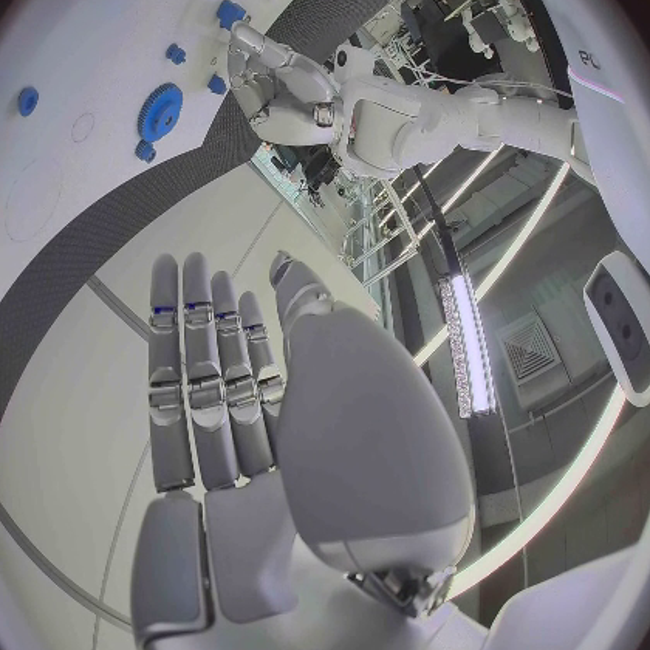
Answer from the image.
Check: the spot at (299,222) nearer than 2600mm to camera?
yes
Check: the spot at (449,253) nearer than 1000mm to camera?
yes
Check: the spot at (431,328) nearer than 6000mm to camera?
yes
